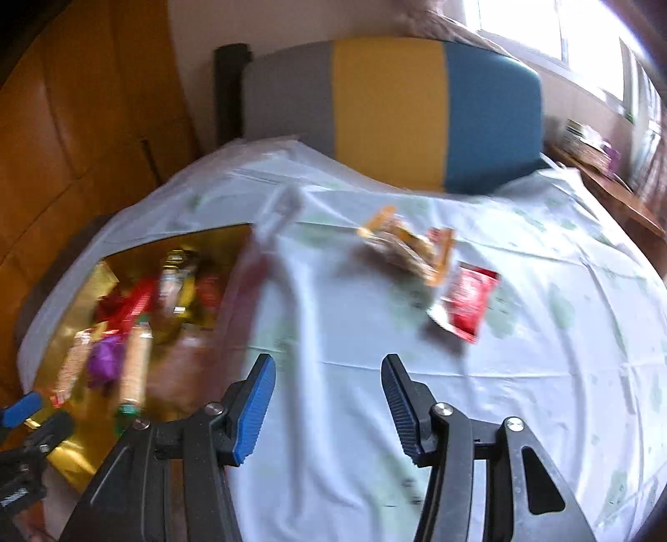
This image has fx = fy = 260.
Question: How far apart are pixel 256,396 and the red packet near 469,302 in real space, point to point? Answer in cm. No need to be exact.
Answer: 19

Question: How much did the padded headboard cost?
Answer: Can't tell from the photo.

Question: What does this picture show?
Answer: A bed covered with a pale patterned sheet holds a shiny gold box of colorful wrapped items and two loose packets, with black and blue gripper fingers in the foreground and a grey, yellow and blue headboard behind.

